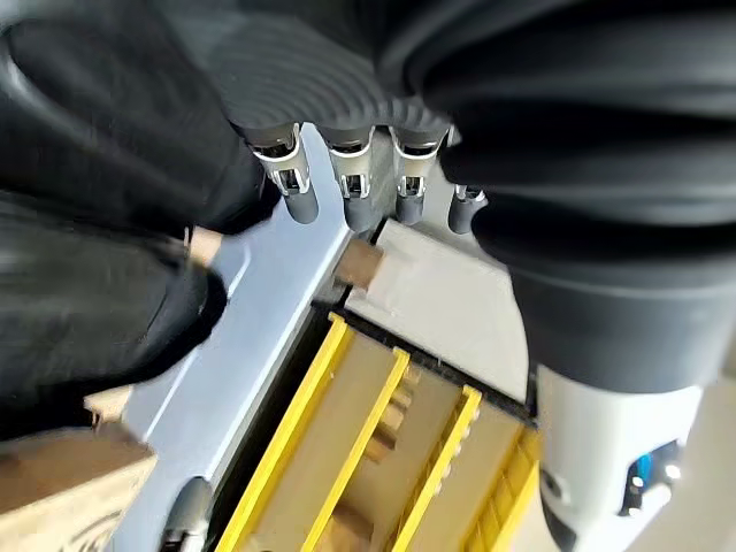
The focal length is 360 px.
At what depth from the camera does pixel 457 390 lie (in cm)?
130.0

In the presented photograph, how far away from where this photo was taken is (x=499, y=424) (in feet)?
4.210

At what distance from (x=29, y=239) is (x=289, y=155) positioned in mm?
206

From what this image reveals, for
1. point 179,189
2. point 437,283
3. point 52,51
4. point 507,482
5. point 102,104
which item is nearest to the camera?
point 52,51

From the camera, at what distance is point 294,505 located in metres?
1.299

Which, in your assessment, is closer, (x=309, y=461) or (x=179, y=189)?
(x=179, y=189)

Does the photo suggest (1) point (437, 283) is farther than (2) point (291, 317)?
Yes

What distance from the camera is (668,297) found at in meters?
0.048

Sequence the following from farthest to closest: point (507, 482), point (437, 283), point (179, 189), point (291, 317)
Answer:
point (437, 283)
point (507, 482)
point (291, 317)
point (179, 189)

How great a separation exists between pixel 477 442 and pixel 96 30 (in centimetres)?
137.2

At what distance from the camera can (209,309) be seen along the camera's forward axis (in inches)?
16.90

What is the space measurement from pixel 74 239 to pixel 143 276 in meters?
0.075

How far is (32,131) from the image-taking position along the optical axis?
8.10 inches

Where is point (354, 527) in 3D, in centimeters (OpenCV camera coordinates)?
(-7.3, 78.2, 122.4)

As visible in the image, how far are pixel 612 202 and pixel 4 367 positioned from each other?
1.170 feet

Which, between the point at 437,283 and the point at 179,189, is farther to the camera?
the point at 437,283

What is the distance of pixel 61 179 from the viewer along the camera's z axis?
0.756 ft

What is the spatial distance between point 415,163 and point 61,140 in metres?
0.225

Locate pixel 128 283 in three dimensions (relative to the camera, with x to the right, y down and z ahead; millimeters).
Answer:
(-212, -11, 309)

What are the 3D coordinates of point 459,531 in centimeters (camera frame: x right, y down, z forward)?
(28.9, 81.9, 125.7)

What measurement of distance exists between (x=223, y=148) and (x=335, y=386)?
113.0 cm

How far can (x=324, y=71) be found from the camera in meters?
0.072

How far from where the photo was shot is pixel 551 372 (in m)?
0.065
